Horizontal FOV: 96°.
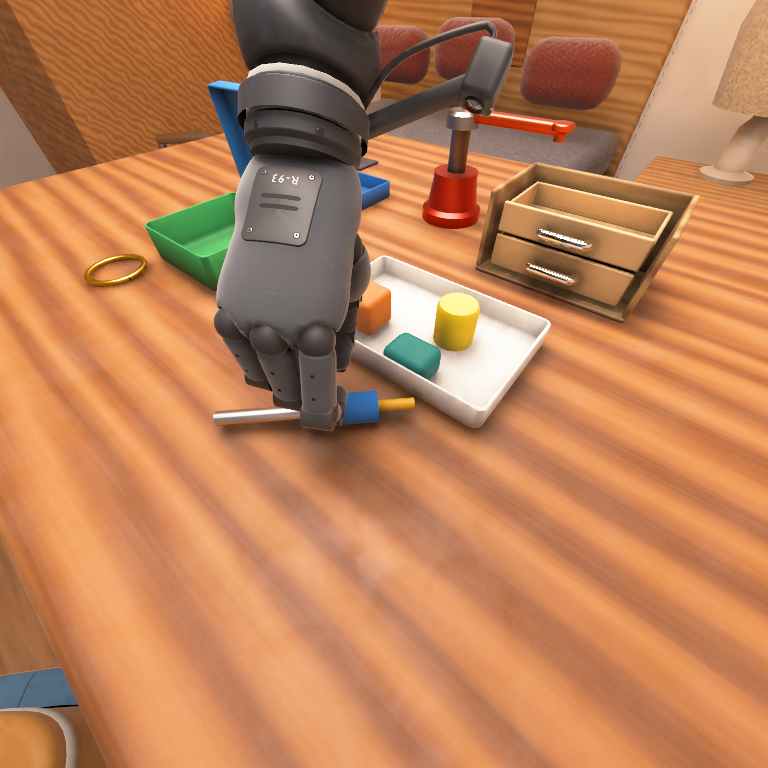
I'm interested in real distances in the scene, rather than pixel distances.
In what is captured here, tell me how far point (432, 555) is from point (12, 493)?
0.303 meters

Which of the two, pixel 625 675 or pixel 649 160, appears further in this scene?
pixel 649 160

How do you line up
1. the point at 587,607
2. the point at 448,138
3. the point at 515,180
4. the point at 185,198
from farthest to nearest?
1. the point at 448,138
2. the point at 185,198
3. the point at 515,180
4. the point at 587,607

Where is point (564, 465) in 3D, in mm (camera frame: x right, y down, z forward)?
(137, 62, 258)

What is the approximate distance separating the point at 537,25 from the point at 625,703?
119.41 inches

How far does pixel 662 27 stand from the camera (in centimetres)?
173.7

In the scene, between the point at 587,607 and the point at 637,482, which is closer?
the point at 587,607

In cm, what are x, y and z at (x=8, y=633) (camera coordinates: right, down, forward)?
(-91.2, 60.6, 83.0)

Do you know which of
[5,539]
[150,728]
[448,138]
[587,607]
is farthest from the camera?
[448,138]

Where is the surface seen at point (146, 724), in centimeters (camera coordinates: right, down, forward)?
(-11.7, 16.8, 16.8)

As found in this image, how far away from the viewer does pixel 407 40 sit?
205.8 cm

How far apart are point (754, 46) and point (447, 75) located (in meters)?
1.481

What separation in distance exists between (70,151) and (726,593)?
3326 millimetres

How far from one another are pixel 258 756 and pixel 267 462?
15.6 centimetres

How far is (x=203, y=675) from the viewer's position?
180 millimetres

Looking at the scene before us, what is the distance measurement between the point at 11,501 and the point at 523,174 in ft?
1.866

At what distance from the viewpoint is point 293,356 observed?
7.00 inches

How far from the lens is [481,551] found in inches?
8.63

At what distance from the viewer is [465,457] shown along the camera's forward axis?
0.865ft

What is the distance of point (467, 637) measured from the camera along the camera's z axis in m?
0.190

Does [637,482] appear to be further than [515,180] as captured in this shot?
No

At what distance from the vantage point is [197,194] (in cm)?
61.9

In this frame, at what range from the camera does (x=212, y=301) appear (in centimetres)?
40.1
